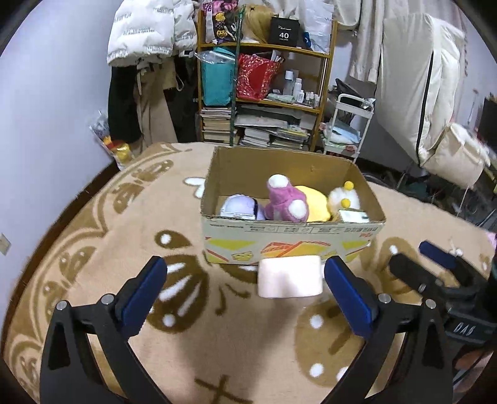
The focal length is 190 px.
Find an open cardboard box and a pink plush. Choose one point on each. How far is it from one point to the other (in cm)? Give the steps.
Open cardboard box: at (292, 242), depth ≈ 22.5 cm
Pink plush: at (284, 202), depth ≈ 21.0 cm
Offset in the image plane ≈ 5.1 cm
Depth offset = 22.5 - 21.0 = 1.5 cm
Distance = √(offset in the image plane² + depth offset²) = √(5.1² + 1.5²) = 5.3 cm
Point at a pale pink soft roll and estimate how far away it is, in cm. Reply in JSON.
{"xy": [290, 277], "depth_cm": 21.0}
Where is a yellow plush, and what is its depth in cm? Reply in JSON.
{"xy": [314, 202], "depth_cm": 30.4}
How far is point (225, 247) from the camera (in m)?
0.235
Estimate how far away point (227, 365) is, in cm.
17.1
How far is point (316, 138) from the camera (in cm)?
99.3
